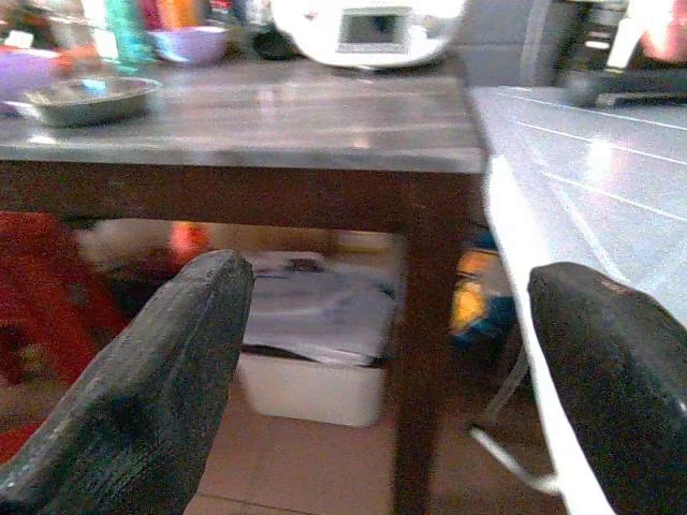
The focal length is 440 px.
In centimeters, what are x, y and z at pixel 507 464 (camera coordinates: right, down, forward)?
(32.8, 42.7, 86.0)

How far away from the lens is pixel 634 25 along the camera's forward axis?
571 millimetres

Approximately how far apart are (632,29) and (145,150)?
2.076 feet

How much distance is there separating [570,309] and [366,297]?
86.3cm

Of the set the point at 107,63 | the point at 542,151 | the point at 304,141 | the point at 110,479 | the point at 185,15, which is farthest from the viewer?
the point at 185,15

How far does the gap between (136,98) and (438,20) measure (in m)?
0.480

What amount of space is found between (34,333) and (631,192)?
0.991m

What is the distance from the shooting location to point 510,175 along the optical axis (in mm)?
315

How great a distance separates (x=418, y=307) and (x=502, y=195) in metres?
0.213

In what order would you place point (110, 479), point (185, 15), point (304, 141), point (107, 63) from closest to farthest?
point (110, 479) < point (304, 141) < point (107, 63) < point (185, 15)

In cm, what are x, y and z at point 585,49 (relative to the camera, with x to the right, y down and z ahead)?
(39.0, -32.5, 69.1)

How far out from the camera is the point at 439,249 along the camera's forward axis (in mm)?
446

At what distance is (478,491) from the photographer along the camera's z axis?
0.830 m

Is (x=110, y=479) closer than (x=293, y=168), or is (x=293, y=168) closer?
(x=110, y=479)

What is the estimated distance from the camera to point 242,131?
446mm

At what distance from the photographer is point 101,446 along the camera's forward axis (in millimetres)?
54

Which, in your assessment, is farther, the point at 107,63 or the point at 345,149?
the point at 107,63

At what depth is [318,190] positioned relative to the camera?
0.433 metres

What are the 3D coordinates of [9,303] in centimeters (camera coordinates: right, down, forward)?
(-62.5, 9.7, 80.2)

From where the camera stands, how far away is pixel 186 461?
0.068 meters

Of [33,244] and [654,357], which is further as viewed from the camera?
[33,244]

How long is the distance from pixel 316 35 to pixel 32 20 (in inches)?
26.30

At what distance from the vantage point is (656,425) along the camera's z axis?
0.060 metres
